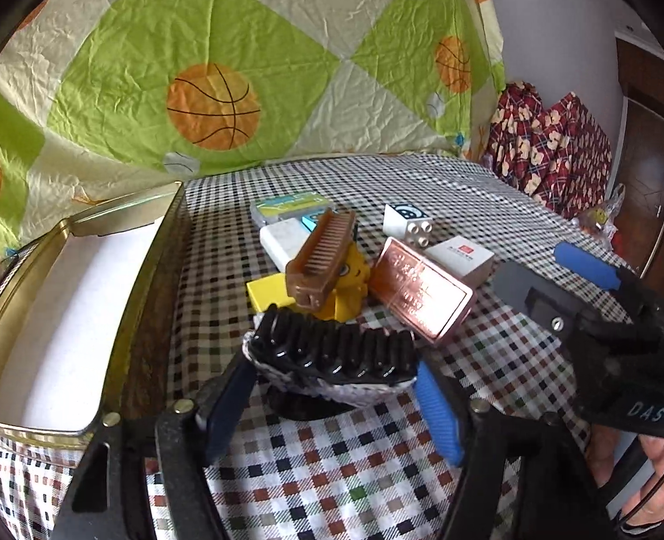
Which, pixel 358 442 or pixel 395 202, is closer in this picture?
pixel 358 442

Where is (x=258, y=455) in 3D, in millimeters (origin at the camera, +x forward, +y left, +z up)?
(100, 34, -85)

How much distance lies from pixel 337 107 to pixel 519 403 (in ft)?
1.673

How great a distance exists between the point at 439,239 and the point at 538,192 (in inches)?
28.04

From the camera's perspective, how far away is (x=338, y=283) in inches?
6.19

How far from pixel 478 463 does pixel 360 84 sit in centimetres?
55.6

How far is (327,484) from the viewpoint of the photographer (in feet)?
0.296

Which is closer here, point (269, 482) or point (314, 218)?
point (269, 482)

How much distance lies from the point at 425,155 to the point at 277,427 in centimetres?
60.9

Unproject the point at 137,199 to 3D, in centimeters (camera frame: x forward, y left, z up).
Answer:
(25.3, 23.2, 8.7)

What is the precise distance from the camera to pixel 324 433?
112mm

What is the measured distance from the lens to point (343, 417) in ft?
0.391

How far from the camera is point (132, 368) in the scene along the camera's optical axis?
92 mm

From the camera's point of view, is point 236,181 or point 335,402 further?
point 236,181

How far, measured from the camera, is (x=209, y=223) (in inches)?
11.24

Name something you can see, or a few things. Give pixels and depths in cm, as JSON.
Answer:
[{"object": "white toy brick", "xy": [406, 223], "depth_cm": 23.1}, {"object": "white box", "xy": [464, 254], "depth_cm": 19.7}, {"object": "copper-coloured box", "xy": [422, 285], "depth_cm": 15.9}, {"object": "yellow block", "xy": [347, 290], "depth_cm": 16.1}, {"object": "black ridged clip", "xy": [336, 351], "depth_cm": 10.2}, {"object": "brown comb", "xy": [322, 259], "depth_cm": 15.3}]

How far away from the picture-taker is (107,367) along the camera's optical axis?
0.074m

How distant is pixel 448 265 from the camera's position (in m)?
0.184
